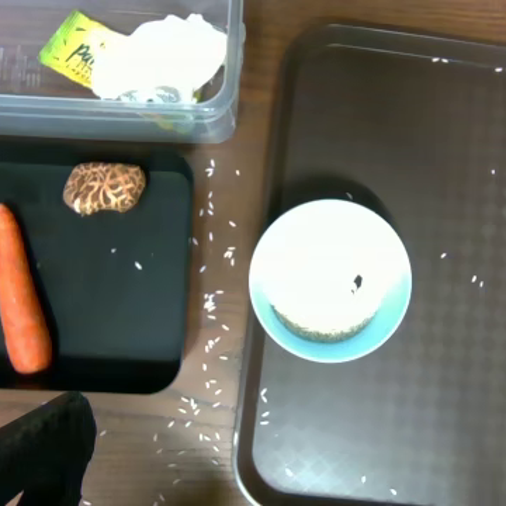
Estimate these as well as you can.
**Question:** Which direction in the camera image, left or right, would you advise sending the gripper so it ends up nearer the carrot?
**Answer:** left

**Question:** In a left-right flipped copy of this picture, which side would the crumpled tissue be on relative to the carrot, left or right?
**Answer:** left

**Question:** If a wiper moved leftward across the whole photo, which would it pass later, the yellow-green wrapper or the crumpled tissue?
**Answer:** the yellow-green wrapper

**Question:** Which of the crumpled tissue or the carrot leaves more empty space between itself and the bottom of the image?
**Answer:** the crumpled tissue

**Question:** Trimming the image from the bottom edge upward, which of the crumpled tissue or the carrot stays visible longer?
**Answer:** the crumpled tissue

